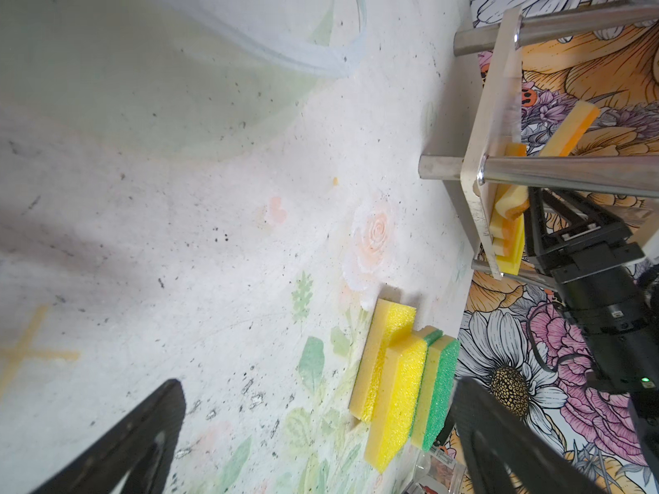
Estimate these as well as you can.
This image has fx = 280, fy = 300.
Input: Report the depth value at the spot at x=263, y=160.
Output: Approximately 152 mm.
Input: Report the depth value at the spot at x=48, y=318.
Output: Approximately 93 mm.
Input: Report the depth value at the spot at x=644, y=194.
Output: Approximately 221 mm.
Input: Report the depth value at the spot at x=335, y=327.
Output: Approximately 244 mm.
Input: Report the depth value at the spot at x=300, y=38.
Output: Approximately 156 mm.
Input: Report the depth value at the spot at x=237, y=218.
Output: Approximately 145 mm.
